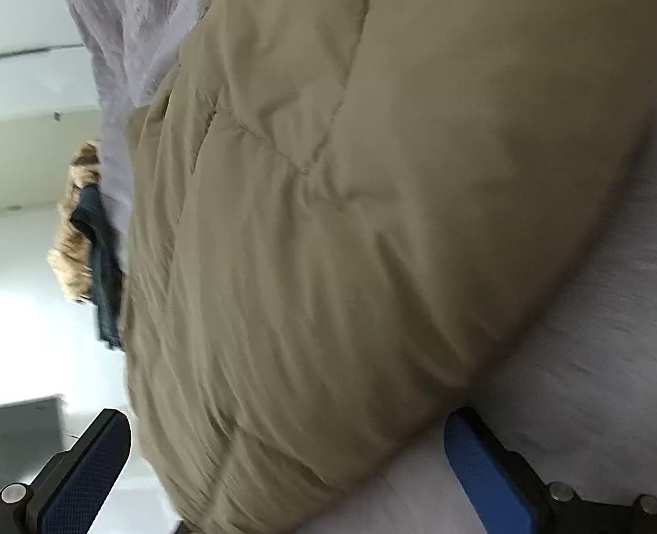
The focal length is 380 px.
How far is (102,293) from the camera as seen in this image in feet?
2.634

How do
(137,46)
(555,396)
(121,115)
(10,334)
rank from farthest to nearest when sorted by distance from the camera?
(10,334) > (121,115) > (137,46) > (555,396)

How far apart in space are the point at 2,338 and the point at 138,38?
1.979 m

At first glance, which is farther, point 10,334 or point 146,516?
point 10,334

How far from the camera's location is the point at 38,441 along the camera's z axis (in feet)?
3.811

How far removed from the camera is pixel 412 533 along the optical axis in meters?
0.133

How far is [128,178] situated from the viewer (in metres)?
0.656

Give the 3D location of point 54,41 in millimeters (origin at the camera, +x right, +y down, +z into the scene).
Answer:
(-1356, -1247, 1304)

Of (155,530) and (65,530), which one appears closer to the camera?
(65,530)

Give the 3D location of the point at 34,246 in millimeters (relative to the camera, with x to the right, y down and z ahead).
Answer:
(-2019, -202, 2033)

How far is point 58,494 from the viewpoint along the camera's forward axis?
0.055m

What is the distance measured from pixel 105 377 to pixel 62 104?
156.0 cm

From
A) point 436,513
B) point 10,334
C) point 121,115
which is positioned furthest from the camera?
point 10,334

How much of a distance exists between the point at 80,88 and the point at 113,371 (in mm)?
1590

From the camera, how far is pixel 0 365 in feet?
4.478

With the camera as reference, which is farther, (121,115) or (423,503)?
(121,115)

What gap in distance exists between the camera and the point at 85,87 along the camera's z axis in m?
1.610

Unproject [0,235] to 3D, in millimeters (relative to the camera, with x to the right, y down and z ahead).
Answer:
(-2372, -313, 1977)

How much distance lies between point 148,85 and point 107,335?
2.446 ft

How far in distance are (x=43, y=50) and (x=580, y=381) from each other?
2.302m

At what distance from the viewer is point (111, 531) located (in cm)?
110.4

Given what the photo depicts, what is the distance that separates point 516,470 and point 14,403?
77.95 inches

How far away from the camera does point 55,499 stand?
0.054m
